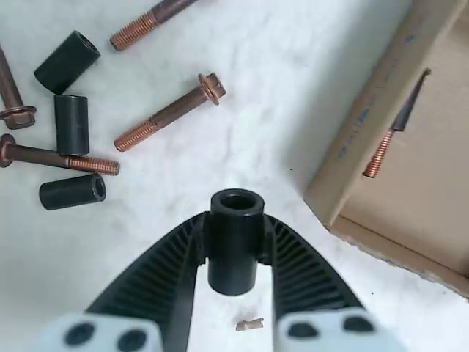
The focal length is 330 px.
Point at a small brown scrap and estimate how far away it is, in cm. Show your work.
Position in the image: (249, 323)
Edge pixels: (236, 326), (262, 322)
Apparent size = √((262 − 236)² + (326 − 322)²) = 26 px
Actual size ≈ 1.8 cm
Distance from the camera = focal length × actual size / apparent size = 330 × 1.8 / 26 = 22.8 cm
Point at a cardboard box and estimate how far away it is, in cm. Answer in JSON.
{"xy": [366, 125], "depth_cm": 17.7}
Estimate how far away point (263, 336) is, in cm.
23.3
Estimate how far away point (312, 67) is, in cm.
20.0
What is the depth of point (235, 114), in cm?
20.4
